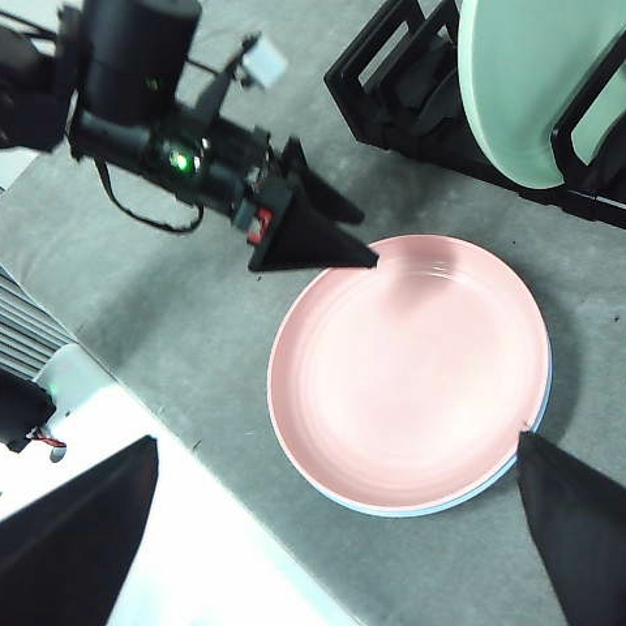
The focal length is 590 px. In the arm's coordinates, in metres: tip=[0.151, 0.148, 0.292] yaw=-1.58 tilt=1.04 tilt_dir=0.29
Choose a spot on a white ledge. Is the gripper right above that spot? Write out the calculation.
White ledge: at (191, 574)
Spot straight below the gripper: (554, 615)
Error right in the picture ≈ -0.250 m
Error up in the picture ≈ 0.037 m
Picture right, in the arm's axes = (cos(yaw), sin(yaw)) = (cos(-1.58), sin(-1.58)) = (-0.009, -1.000)
Picture up, in the arm's axes = (-sin(yaw), cos(yaw)) = (1.000, -0.009)
Move = error right * picture right + error up * picture up = -0.250 * (-0.009, -1.000) + 0.037 * (1.000, -0.009) = (0.039, 0.250) m
Target = tip + move = (0.151, 0.148) + (0.039, 0.250) = (0.190, 0.398) m
Distance to move = sqrt(0.039^2 + 0.250^2) = 0.253 m
Lined up (within 0.02 m)? 0.253 >= 0.02, so no
